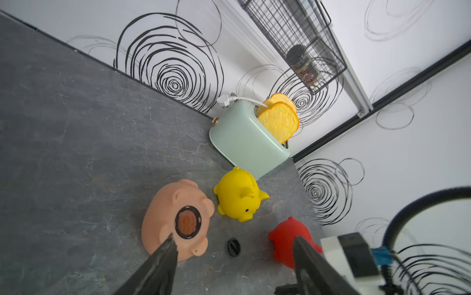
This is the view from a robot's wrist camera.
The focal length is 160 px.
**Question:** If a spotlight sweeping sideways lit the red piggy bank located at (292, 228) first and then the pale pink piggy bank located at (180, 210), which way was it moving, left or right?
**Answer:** left

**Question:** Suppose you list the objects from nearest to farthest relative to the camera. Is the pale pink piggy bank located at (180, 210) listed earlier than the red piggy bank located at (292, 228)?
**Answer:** yes

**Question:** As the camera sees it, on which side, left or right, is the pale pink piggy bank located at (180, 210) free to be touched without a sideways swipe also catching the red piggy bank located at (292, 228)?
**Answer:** left

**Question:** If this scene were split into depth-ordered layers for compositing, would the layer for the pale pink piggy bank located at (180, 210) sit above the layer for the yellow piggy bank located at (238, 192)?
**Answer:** yes

